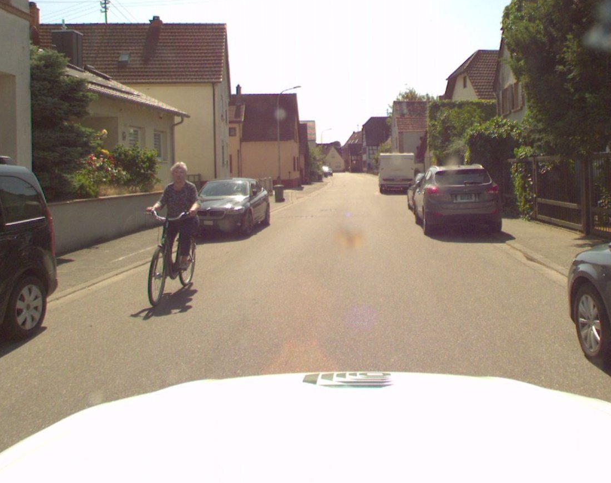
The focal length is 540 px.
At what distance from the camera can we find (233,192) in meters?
17.4

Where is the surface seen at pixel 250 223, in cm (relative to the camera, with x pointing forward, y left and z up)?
(1453, 144, 51)

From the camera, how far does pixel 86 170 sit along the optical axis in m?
13.3

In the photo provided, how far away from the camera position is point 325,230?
47.5 feet

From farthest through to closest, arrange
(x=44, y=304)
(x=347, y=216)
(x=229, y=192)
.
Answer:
1. (x=347, y=216)
2. (x=229, y=192)
3. (x=44, y=304)

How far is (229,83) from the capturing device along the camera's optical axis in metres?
36.2

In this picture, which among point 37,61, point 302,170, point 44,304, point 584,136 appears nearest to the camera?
point 44,304

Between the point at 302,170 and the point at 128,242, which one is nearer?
the point at 128,242

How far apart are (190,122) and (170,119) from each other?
5.60 meters

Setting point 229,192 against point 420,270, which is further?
point 229,192

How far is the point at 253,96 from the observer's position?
51.6m

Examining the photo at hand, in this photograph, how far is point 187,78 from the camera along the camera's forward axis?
2944cm

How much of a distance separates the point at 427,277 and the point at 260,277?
8.09 feet

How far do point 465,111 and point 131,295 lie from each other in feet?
73.6

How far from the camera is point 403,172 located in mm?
35478

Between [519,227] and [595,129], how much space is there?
4.59 metres

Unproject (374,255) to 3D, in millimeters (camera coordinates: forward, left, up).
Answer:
(9859, -1270, -233)

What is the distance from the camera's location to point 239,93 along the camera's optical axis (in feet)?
167

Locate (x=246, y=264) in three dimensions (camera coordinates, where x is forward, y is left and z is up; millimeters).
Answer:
(9675, 1011, -360)

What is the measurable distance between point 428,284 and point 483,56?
34.5 meters

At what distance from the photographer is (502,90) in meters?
25.6

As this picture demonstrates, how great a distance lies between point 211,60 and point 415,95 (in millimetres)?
46116

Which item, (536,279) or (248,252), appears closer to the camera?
(536,279)
